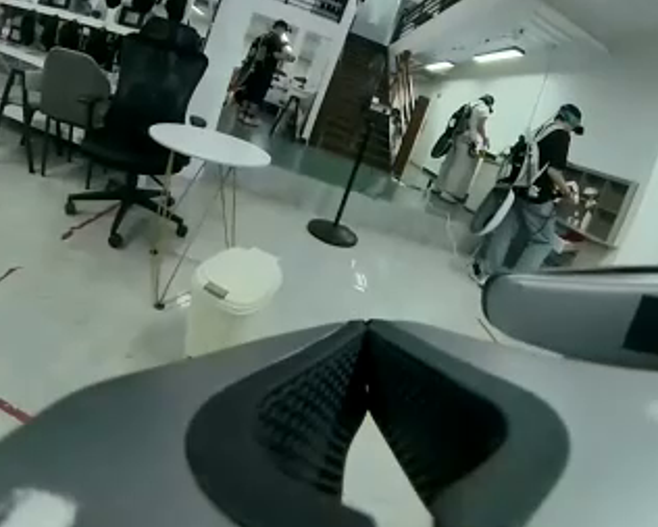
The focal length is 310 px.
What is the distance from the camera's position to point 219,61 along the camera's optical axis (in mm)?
2082

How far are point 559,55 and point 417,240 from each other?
3194 mm

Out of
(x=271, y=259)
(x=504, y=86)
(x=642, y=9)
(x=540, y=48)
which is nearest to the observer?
(x=271, y=259)

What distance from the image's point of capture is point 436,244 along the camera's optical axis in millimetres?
3090

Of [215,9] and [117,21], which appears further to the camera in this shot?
[215,9]

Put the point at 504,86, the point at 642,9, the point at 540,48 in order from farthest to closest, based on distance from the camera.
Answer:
the point at 504,86 → the point at 540,48 → the point at 642,9

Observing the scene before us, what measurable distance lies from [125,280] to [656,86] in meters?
4.205

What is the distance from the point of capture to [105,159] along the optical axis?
1.240 m

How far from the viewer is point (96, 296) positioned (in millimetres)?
1166

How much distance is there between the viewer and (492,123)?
413.9 centimetres

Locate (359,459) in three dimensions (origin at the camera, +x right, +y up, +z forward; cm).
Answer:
(8.7, -68.1, 106.7)

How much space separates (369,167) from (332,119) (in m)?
1.022

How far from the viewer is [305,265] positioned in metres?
1.967

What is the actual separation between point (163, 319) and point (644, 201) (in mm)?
3527

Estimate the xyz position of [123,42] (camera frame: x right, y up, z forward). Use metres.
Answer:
(-1.205, 1.127, 1.320)

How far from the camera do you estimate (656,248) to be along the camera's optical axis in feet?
7.255

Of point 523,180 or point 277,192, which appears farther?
point 277,192

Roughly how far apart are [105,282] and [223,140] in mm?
790

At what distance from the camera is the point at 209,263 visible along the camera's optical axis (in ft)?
3.108

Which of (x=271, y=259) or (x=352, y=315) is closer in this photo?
(x=271, y=259)

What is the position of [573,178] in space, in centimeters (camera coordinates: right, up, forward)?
(257.9, 75.8, 264.2)

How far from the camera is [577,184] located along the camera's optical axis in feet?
8.501

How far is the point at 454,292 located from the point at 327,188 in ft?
4.567
